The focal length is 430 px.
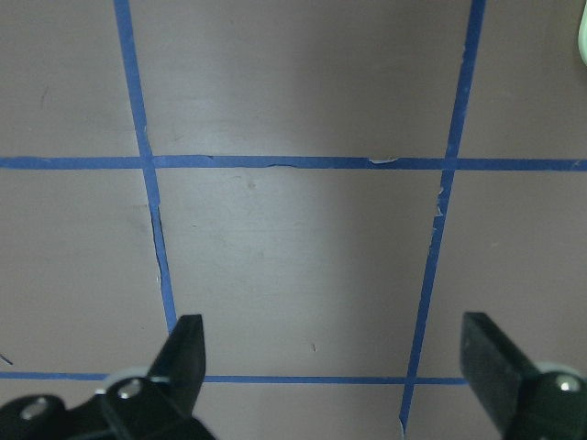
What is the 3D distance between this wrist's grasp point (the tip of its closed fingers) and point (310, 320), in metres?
0.25

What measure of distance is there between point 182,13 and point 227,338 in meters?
0.29

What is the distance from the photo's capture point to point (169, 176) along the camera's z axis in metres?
0.34

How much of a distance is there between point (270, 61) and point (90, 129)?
147 millimetres

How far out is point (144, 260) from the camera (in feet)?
1.24

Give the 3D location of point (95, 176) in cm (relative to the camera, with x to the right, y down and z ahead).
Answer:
(-16.4, -3.4, 34.3)

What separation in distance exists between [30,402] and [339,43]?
276 mm

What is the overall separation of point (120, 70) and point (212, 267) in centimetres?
17.4

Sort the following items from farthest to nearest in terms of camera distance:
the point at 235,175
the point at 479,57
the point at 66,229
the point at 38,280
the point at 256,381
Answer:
1. the point at 256,381
2. the point at 38,280
3. the point at 66,229
4. the point at 235,175
5. the point at 479,57

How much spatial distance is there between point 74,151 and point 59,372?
0.25m

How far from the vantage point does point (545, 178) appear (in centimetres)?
34.3

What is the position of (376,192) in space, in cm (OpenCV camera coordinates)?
(6.1, -2.2, 34.9)

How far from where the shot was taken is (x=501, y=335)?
123mm

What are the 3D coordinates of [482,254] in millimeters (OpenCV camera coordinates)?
(159, 31, 375)

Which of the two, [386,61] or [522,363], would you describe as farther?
[386,61]

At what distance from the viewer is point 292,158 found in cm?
33.6

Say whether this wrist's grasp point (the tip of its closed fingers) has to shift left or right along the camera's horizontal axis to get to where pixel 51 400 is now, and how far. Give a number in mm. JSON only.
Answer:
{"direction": "left", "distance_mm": 67}

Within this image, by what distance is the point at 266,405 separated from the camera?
18.08 inches

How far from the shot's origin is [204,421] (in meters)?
0.47

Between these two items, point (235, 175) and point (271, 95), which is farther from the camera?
point (235, 175)

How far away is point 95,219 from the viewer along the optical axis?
36.0 cm

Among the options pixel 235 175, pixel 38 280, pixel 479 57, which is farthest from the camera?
pixel 38 280

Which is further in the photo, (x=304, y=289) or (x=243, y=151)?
(x=304, y=289)

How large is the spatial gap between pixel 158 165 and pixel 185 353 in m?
0.24

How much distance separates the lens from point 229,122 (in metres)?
0.32

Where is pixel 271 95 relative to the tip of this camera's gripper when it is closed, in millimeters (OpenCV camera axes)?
(-33, -129, 156)

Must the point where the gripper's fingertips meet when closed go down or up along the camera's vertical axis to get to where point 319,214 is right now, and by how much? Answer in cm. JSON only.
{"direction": "up", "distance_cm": 4.2}
